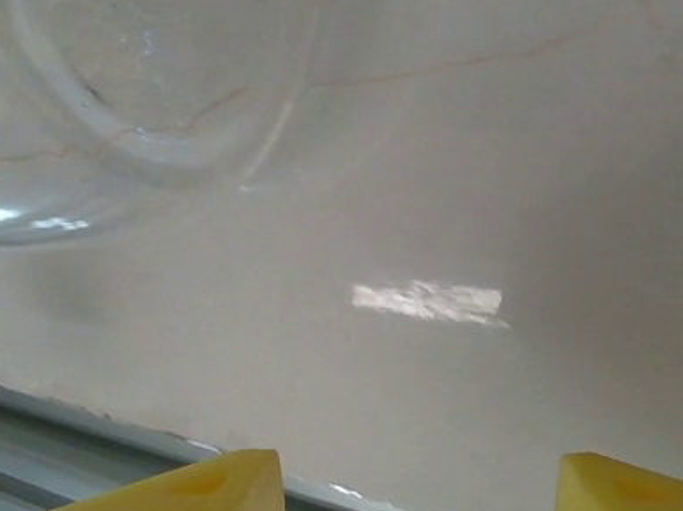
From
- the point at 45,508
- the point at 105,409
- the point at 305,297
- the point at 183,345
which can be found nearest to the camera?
the point at 305,297

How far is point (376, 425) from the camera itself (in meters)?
0.14

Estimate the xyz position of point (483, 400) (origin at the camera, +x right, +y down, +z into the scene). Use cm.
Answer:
(2.6, 2.6, 12.6)

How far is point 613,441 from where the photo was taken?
0.373 feet

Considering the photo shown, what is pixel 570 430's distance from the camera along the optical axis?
117mm

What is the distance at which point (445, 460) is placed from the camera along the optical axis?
0.13 metres

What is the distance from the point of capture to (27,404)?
21.5 cm

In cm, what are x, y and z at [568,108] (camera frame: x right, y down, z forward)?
(3.5, -2.3, 10.4)

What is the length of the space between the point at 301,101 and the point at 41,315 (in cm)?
10.6

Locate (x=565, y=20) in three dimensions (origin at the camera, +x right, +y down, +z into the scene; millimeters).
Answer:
(34, -36, 101)

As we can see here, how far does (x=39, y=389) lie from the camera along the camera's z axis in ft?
0.67

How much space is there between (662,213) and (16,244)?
16.3cm

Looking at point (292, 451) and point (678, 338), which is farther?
point (292, 451)

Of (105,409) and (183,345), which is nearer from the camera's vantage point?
(183,345)

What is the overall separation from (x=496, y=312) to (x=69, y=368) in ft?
0.41

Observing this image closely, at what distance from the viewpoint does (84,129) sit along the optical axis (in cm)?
16.6

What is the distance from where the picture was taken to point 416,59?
0.382 ft

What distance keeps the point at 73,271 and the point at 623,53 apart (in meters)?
0.14

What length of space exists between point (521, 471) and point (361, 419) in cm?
3.4

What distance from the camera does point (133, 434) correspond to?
187mm

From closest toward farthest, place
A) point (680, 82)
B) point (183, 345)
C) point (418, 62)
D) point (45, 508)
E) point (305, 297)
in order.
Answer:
point (680, 82) → point (418, 62) → point (305, 297) → point (183, 345) → point (45, 508)

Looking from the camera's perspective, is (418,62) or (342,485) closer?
(418,62)

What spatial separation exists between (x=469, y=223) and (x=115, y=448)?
0.13 metres
